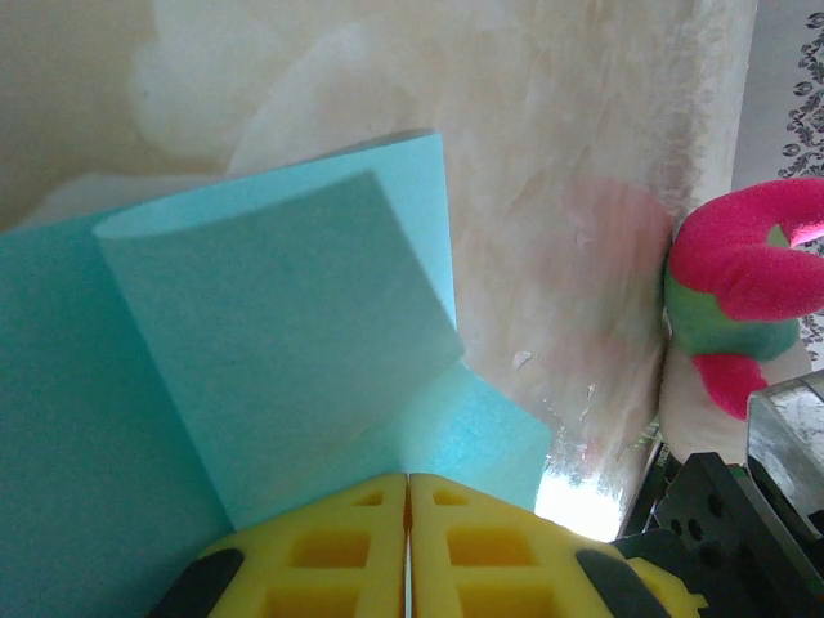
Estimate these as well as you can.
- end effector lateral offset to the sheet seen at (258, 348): 0.8 in to the left
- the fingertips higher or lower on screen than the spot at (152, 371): lower
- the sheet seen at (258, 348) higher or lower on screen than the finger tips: higher
